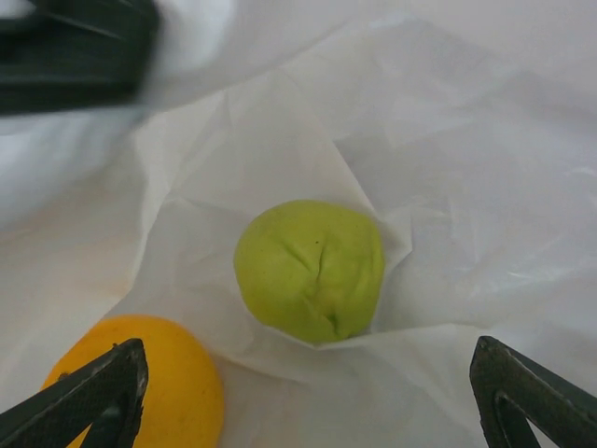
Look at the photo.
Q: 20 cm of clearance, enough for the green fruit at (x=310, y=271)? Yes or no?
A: yes
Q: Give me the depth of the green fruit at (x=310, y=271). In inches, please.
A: That's 6.0 in.
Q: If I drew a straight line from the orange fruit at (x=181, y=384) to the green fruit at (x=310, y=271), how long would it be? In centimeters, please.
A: Close to 6.8 cm.
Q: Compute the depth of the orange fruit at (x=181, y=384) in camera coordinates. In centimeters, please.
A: The orange fruit at (x=181, y=384) sits about 14.2 cm away.
